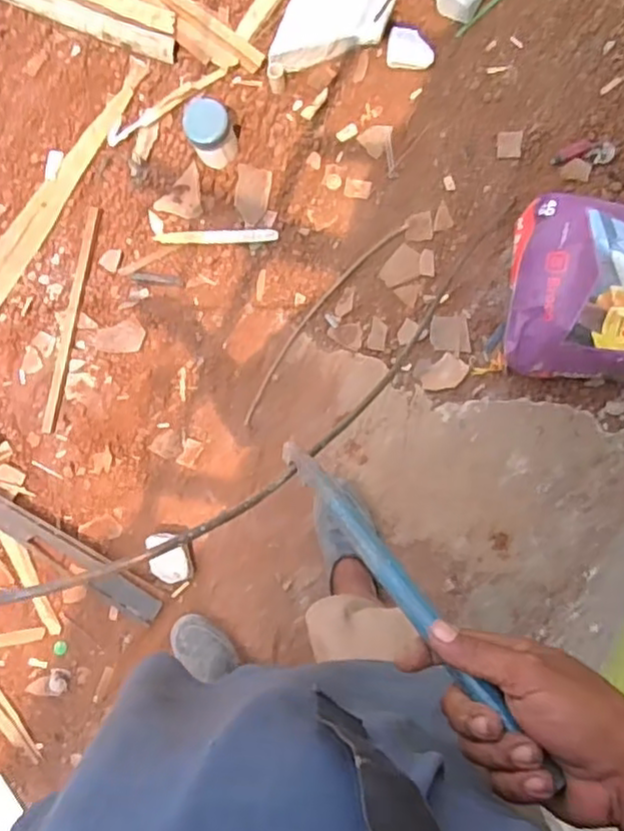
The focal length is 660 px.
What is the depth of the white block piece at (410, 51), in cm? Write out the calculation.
Opposite edges: (385, 55), (435, 55)
Real size: about 10.4 cm
Apparent size = 435 - 385 = 50 px
Depth = focal length * real size / apparent size = 660 * 10.4 / 50 = 137.3 cm
